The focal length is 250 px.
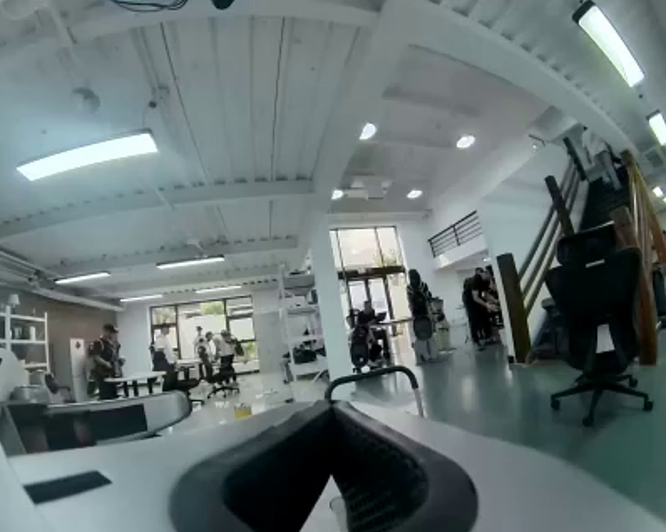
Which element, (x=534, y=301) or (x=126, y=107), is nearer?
(x=126, y=107)

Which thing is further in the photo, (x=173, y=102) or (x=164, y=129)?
(x=164, y=129)

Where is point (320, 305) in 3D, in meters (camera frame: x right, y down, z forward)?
(-0.150, 0.465, 2.957)

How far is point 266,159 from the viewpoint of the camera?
243.0cm

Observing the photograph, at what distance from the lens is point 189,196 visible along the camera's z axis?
99.14 inches

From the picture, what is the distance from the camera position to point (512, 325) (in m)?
2.427

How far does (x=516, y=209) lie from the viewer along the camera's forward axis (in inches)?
117.50

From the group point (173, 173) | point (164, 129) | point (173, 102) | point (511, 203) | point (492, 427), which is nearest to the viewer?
point (492, 427)

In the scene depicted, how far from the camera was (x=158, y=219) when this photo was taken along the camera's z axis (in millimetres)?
2886

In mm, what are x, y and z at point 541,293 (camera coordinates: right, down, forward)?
(2637, 323, 2647)

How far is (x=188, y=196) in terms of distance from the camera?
251.4 centimetres

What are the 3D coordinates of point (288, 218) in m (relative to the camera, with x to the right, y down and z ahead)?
(-0.661, -0.712, 3.721)

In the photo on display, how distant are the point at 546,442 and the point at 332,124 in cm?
266.4

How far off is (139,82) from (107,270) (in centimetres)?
336.2

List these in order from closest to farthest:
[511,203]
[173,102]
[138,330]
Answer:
[173,102], [511,203], [138,330]

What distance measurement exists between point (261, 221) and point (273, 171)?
1175 mm

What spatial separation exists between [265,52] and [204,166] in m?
1.312

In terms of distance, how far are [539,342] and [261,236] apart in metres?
4.204

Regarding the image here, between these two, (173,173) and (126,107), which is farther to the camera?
(173,173)

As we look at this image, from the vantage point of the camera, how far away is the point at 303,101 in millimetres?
1810

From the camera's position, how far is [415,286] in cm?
383.6

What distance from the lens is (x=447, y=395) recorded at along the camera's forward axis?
2125 millimetres

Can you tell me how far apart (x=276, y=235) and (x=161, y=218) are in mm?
1825
